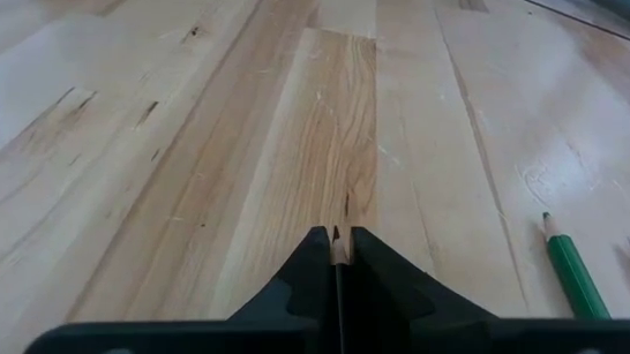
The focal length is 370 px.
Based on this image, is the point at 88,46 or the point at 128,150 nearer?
the point at 128,150

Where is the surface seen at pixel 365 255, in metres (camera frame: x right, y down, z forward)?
(0.011, 0.018, 0.086)

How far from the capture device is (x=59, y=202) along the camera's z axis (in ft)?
0.418

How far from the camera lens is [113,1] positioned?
0.241m

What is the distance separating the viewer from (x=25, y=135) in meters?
0.147

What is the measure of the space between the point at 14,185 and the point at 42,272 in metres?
0.041

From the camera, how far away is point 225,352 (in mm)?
35

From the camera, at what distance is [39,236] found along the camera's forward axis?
117 mm

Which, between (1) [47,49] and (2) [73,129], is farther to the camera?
(1) [47,49]

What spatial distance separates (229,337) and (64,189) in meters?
0.128

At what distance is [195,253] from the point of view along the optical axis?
12.2cm

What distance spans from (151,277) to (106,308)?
15mm

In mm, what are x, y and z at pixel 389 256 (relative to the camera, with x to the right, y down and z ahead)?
(17, 18, 86)

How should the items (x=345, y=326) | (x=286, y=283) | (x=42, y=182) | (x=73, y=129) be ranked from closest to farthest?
(x=286, y=283), (x=345, y=326), (x=42, y=182), (x=73, y=129)

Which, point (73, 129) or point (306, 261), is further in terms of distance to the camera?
point (73, 129)

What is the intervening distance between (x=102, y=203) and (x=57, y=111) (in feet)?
0.201

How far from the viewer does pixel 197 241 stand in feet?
0.408

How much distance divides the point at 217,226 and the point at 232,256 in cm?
1.3

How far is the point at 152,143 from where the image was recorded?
0.504ft

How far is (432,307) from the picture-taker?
2.44 inches

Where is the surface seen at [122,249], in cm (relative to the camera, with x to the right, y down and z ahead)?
(-6.3, 2.4, 11.9)

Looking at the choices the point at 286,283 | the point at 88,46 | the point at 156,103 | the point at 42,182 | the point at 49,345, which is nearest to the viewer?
the point at 49,345

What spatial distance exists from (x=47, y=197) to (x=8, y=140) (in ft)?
0.125
